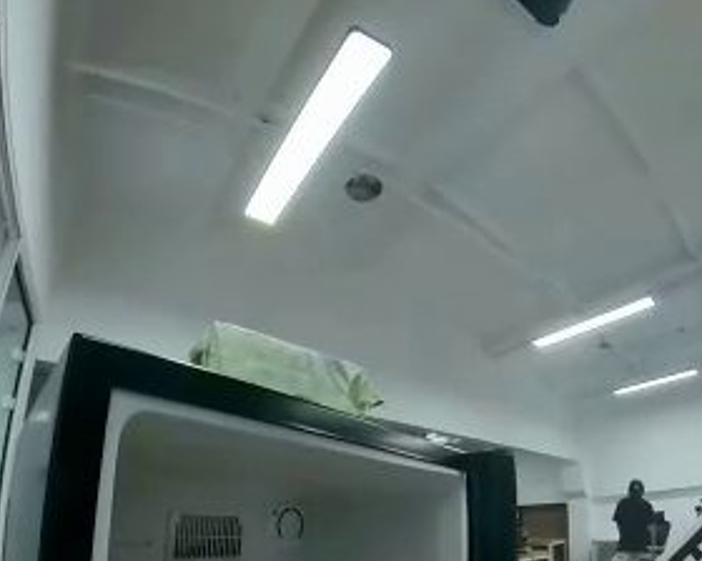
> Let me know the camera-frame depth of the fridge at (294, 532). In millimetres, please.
412 millimetres
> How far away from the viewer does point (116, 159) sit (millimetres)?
2664 millimetres
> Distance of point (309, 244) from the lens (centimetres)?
376.8 centimetres
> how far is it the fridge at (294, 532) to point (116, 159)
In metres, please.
3.093 metres
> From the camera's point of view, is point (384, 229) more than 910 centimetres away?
no
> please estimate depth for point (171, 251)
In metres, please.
3.196 metres
